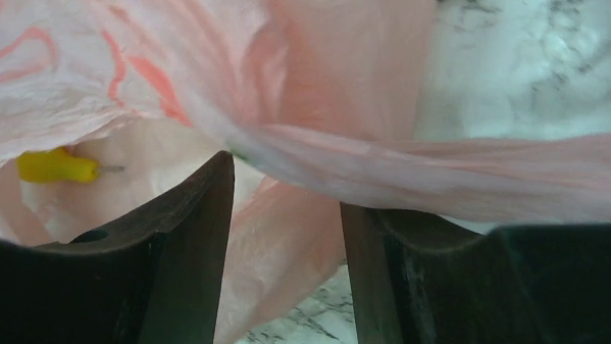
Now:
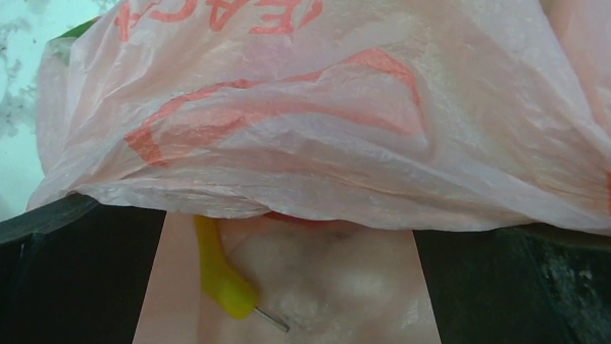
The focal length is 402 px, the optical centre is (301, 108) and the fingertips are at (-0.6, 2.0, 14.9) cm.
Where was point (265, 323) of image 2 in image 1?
[108, 175]
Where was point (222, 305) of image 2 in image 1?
[76, 180]
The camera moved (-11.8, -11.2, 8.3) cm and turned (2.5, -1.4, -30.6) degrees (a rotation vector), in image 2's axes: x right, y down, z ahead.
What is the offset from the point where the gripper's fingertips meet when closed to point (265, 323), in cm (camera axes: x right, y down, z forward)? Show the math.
Same point in image 1: (108, 175)
Lens distortion: small
With the camera's turn undone = (108, 175) rotated by (-2.5, 1.4, 30.6) degrees = (107, 87)
Disparity in y = 87 - 323 = -236 px
Pixels from centre = 87 - 108 = -21 px
Depth = (focal length * move down - pixels from centre * move ahead) / disparity = (402 * (-11.2) - (-21) * 8.3) / (-236) = (-4502.4 - (-174.3)) / (-236) = -4328.1 / (-236) = 18.3 cm
Right of the camera = (x - centre x) * depth / focal length = (265 - 301) * 18.3 / 402 = -1.6 cm
Down from the camera = (y - centre y) * depth / focal length = (323 - 108) * 18.3 / 402 = 9.8 cm
Offset = (right, down, depth) - fingertips = (-1.6, 9.8, 18.3) - (-0.6, 2.0, 14.9) = (-1.0, 7.8, 3.4) cm
Is that point where the fingertips would close? no
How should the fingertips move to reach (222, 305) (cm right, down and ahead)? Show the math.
Same point in image 1: (76, 180)
Lens distortion: small
With the camera's turn undone = (76, 180) rotated by (-2.5, 1.4, 30.6) degrees = (78, 75)
Disparity in y = 75 - 305 = -230 px
Pixels from centre = 75 - 108 = -33 px
Depth = (focal length * move down - pixels from centre * move ahead) / disparity = (402 * (-11.2) - (-33) * 8.3) / (-230) = (-4502.4 - (-273.9)) / (-230) = -4228.5 / (-230) = 18.4 cm
Right of the camera = (x - centre x) * depth / focal length = (222 - 301) * 18.4 / 402 = -3.6 cm
Down from the camera = (y - centre y) * depth / focal length = (305 - 108) * 18.4 / 402 = 9.0 cm
Offset = (right, down, depth) - fingertips = (-3.6, 9.0, 18.4) - (-0.6, 2.0, 14.9) = (-3.0, 7.0, 3.5) cm
Is that point where the fingertips would close? no
